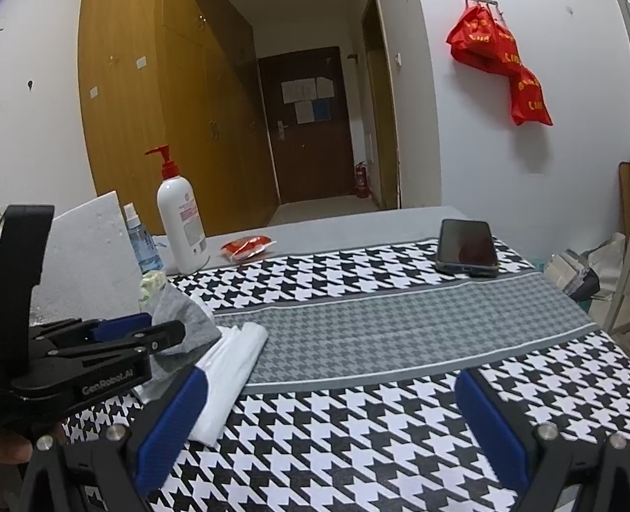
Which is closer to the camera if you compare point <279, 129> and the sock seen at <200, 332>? The sock seen at <200, 332>
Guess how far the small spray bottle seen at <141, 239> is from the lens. Approx. 450 millimeters
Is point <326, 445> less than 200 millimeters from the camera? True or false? True
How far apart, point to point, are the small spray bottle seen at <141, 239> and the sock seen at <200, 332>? Approx. 297 millimeters
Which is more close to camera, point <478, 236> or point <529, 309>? Point <529, 309>
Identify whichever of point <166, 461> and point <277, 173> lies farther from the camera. Point <277, 173>
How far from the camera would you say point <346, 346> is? Approx. 237 millimeters
